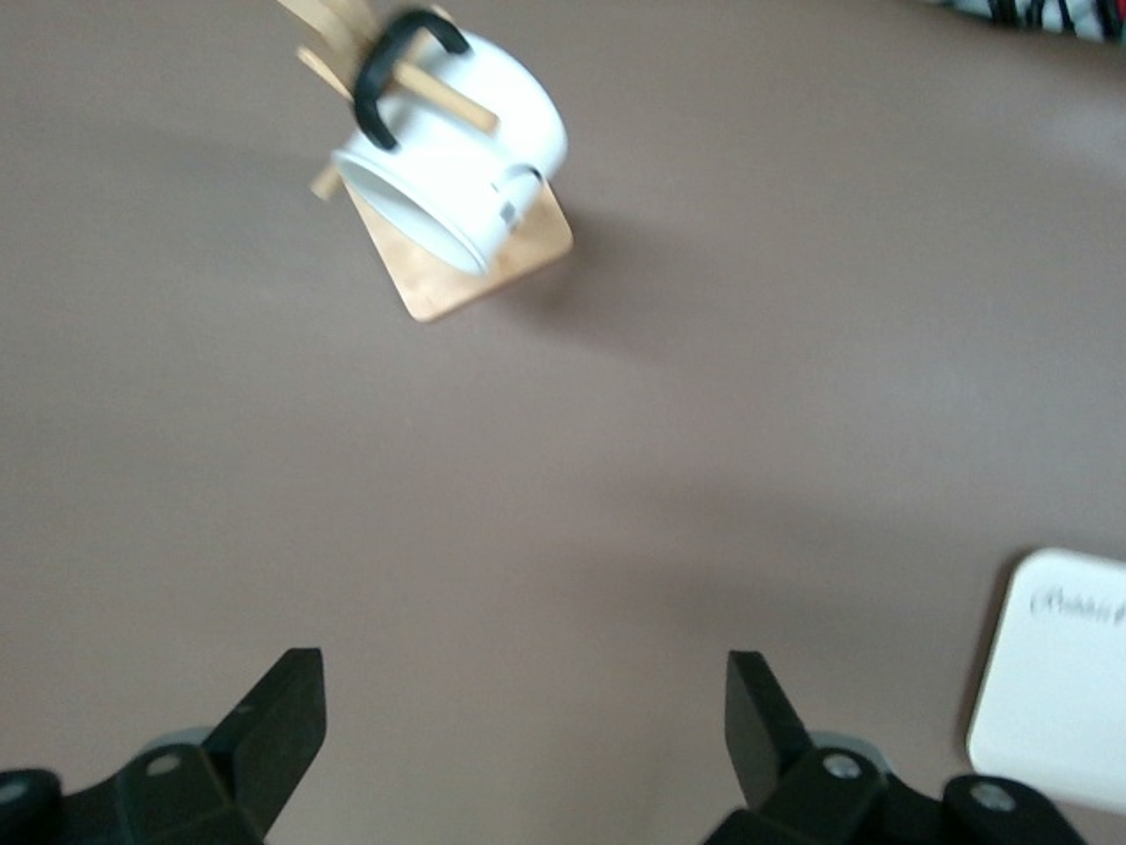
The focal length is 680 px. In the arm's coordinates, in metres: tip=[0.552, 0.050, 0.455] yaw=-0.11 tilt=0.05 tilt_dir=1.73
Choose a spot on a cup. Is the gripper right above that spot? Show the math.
Cup: at (454, 185)
Spot straight below the gripper: (566, 479)
Offset right in the image ≈ -0.043 m
Offset up in the image ≈ 0.173 m
Image right, in the arm's axes = (cos(yaw), sin(yaw)) = (cos(-0.11), sin(-0.11)) = (0.994, -0.110)
Image up, in the arm's axes = (-sin(yaw), cos(yaw)) = (0.110, 0.994)
Move = offset right × image right + offset up × image up = -0.043 × (0.994, -0.110) + 0.173 × (0.110, 0.994) = (-0.024, 0.177) m
Goal = tip + move = (0.552, 0.050) + (-0.024, 0.177) = (0.528, 0.227) m
Length of the move = √((-0.024)² + 0.177²) = 0.179 m
Lined up (within 0.02 m)? 0.179 ≥ 0.02, so no
